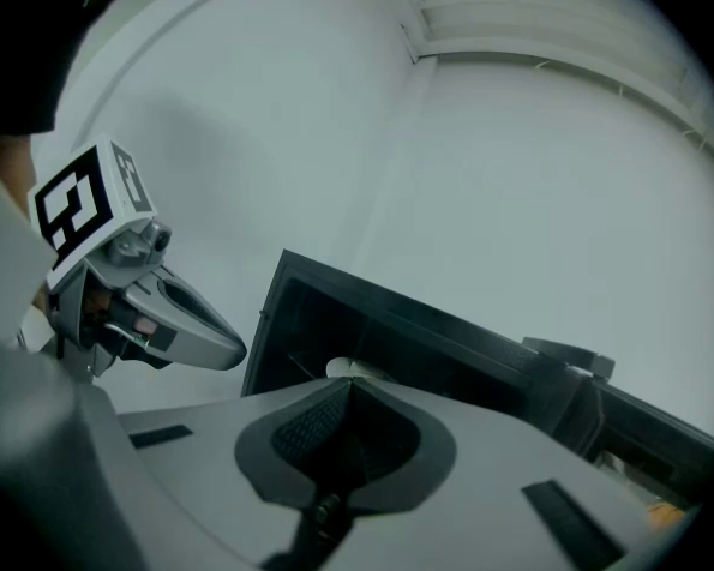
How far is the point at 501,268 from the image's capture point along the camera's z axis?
48.0 centimetres

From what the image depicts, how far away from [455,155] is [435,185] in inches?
7.00

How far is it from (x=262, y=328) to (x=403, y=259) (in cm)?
52.2

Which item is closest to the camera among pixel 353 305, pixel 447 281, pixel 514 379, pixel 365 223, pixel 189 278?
pixel 514 379

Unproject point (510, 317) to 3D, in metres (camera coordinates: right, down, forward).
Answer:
(0.463, 0.093, 0.445)

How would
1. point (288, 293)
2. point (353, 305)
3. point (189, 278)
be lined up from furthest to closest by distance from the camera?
point (189, 278)
point (288, 293)
point (353, 305)

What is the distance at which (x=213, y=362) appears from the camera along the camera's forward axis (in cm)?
11.2

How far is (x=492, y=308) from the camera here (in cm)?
47.7

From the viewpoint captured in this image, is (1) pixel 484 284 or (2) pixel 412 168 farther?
(2) pixel 412 168

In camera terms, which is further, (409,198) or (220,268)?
(409,198)

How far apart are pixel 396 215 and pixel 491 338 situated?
65.3 cm

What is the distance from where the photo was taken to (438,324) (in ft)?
0.482

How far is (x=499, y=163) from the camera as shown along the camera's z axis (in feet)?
1.670

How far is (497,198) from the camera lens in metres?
0.506

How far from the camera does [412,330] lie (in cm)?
15.8

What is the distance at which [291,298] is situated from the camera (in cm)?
27.0

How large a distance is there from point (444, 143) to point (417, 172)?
0.198 metres

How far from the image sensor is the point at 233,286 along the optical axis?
50.2 cm

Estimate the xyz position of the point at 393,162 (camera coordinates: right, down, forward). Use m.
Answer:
(0.164, -0.566, 0.738)

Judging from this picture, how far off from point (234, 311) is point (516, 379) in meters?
0.668

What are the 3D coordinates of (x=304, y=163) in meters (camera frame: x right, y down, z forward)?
(-0.181, -0.420, 0.548)

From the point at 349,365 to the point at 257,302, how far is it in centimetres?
40.7

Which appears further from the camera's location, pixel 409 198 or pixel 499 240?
pixel 409 198
